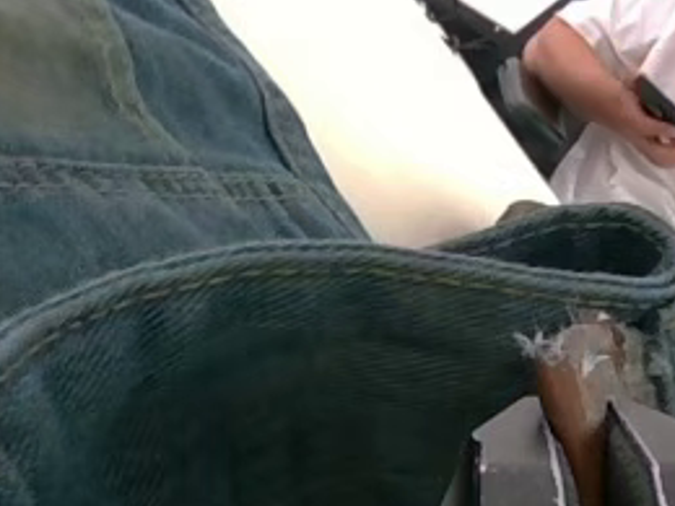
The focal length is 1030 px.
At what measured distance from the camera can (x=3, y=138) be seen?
0.686 feet

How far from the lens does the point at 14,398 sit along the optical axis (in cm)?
12.2

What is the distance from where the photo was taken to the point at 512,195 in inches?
19.57

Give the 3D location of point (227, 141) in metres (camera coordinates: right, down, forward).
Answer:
(-0.029, -0.030, 0.290)

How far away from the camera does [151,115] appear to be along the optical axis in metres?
0.263

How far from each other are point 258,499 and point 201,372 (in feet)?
0.077

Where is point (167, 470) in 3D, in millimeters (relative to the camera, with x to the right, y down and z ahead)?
(-21, 28, 132)

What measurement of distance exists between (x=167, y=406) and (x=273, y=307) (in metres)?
0.018

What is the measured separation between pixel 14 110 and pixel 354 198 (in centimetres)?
14.2

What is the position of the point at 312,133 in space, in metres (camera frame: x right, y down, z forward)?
(-0.007, -0.039, 0.347)

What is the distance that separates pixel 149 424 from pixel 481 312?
0.043 m

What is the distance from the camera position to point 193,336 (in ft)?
0.420

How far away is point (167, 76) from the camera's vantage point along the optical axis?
28.0cm

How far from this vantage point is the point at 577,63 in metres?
1.384

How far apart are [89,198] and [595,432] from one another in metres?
0.149

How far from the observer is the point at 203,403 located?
13.1 centimetres

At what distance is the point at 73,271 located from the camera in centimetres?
19.4
